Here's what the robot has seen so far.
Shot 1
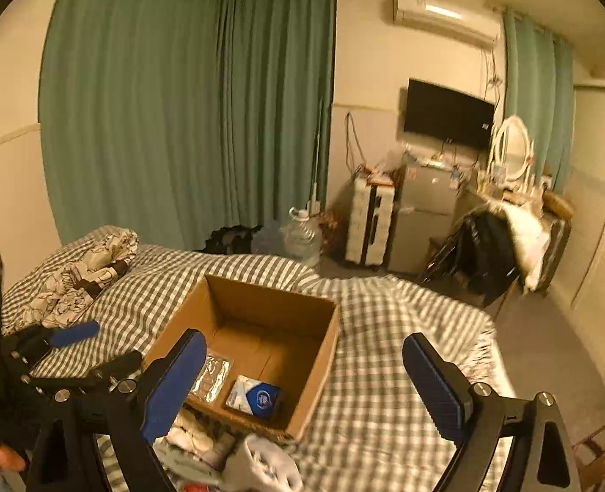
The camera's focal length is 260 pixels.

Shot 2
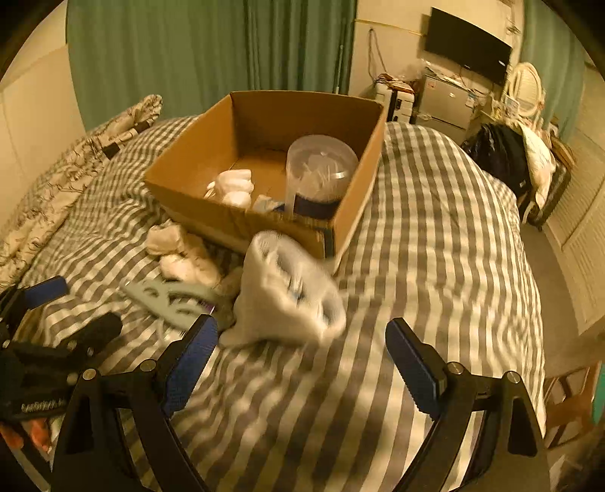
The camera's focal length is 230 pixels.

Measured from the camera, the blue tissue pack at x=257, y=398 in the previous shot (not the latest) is 316 mm away.
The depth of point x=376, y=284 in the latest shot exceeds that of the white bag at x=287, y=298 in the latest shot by 67 mm.
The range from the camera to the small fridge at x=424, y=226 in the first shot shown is 1682 mm.
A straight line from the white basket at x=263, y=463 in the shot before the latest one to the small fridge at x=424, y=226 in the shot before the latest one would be 1776 mm long.
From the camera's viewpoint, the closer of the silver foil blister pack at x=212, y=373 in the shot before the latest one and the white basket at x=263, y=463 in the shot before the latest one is the white basket.
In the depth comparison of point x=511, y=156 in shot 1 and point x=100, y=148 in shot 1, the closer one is point x=100, y=148 in shot 1.
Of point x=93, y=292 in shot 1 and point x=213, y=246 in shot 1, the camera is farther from point x=213, y=246 in shot 1.
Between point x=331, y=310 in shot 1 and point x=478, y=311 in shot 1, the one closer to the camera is point x=331, y=310 in shot 1.
